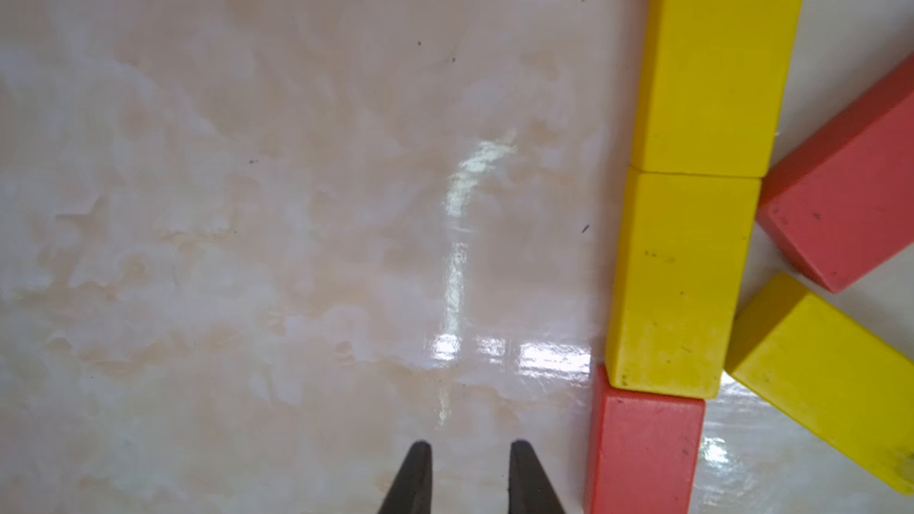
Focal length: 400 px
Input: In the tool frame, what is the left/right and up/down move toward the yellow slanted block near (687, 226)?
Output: right 5.6 centimeters / up 4.2 centimeters
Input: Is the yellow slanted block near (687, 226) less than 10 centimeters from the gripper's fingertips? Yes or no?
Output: yes
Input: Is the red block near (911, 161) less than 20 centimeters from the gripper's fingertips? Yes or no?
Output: yes
